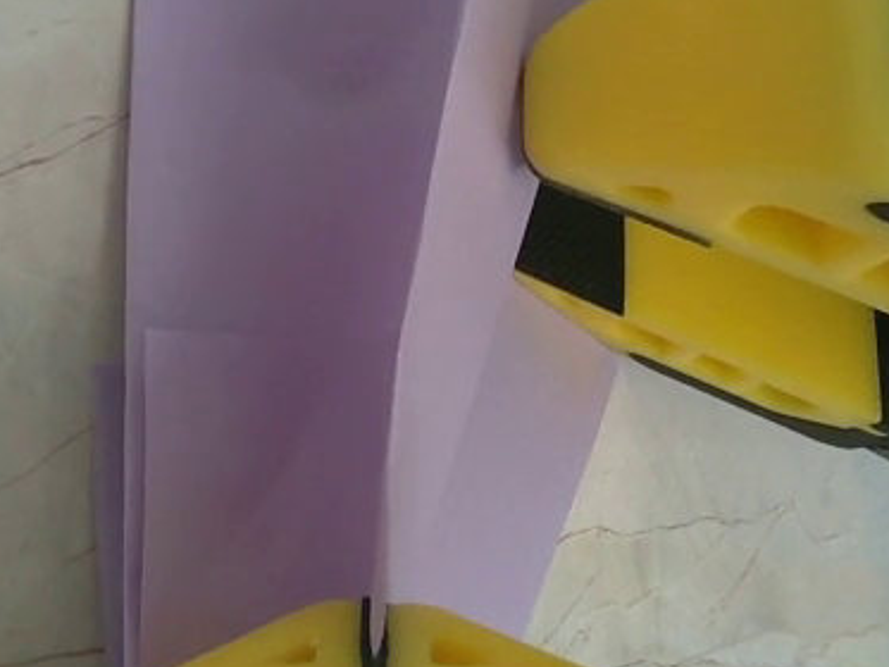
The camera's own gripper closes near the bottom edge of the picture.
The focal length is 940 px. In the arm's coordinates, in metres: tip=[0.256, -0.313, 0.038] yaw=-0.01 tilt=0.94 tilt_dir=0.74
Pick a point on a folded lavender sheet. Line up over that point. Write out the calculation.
Folded lavender sheet: at (289, 206)
Spot straight below the gripper: (245, 626)
Gap right in the picture ~ 0.004 m
Gap up in the picture ~ 0.050 m
Picture right, in the arm's axes = (cos(yaw), sin(yaw)) = (cos(-0.01), sin(-0.01)) = (1.000, -0.010)
Picture up, in the arm's axes = (-sin(yaw), cos(yaw)) = (0.010, 1.000)
Move = gap right * picture right + gap up * picture up = 0.004 * (1.000, -0.010) + 0.050 * (0.010, 1.000) = (0.005, 0.050) m
New position = tip + move = (0.256, -0.313) + (0.005, 0.050) = (0.261, -0.263) m
Length of the move = sqrt(0.005**2 + 0.050**2) = 0.050 m
Lined up before the move (within 0.02 m)? 0.050 >= 0.02, so no
